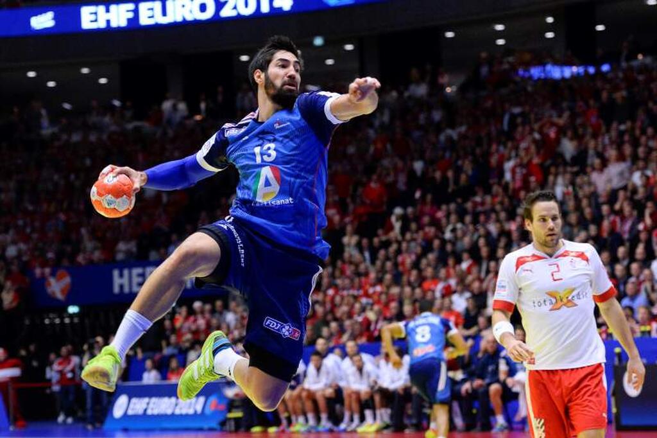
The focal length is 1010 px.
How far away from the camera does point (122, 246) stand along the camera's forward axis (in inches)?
1104

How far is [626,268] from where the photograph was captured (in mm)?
17344

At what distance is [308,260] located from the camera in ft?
21.1

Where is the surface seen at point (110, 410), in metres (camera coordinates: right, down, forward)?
(-4.81, 4.23, 22.28)

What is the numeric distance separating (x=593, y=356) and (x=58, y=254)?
23299 mm

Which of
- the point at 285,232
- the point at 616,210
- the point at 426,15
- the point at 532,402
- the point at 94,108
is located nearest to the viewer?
the point at 285,232

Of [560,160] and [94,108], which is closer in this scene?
[560,160]

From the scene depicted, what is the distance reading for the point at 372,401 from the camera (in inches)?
720

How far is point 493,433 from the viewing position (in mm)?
16469

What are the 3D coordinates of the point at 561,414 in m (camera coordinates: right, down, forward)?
(1.73, 1.46, 7.52)

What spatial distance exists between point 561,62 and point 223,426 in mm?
13190

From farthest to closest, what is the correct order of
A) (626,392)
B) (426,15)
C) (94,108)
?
1. (94,108)
2. (426,15)
3. (626,392)

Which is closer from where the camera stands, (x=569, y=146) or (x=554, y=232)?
(x=554, y=232)

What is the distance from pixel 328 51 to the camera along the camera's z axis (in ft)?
116

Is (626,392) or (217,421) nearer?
(626,392)

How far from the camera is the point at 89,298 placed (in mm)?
27594

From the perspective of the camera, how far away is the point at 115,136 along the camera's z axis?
31.8 meters

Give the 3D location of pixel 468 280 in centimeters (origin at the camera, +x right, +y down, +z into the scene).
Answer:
(254, 111, 1827)

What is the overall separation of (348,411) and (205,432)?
3.09 meters

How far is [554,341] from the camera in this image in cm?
764

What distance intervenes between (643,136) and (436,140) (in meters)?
6.87

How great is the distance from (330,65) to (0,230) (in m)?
13.9

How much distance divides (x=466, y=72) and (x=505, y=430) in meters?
24.4
